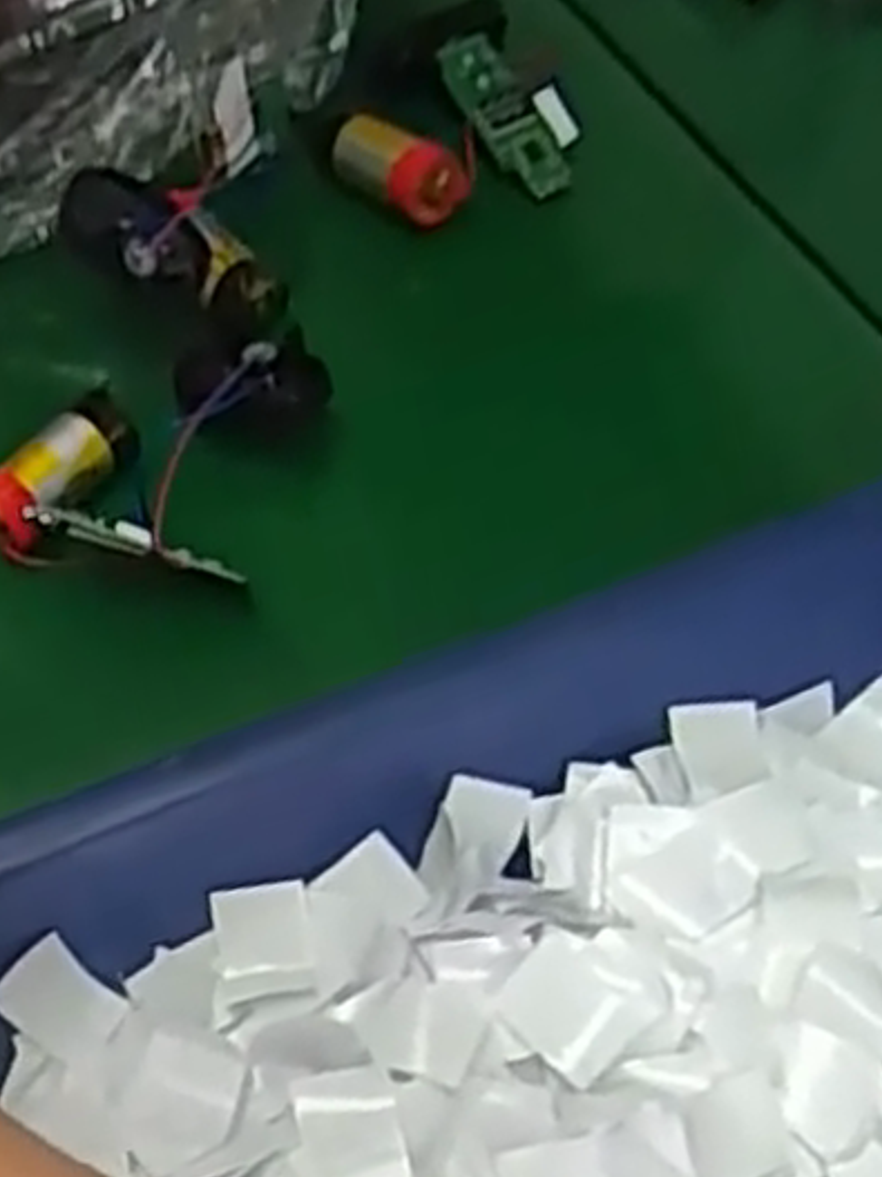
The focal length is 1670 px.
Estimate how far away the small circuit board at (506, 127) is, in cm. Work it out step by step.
Opposite edges: (441, 46), (568, 188)
True size ≈ 4.3 cm
Size in the image = √((568 − 441)² + (188 − 46)²) = 191 px
Distance = focal length × true size / size in the image = 1670 × 4.3 / 191 = 37.6 cm
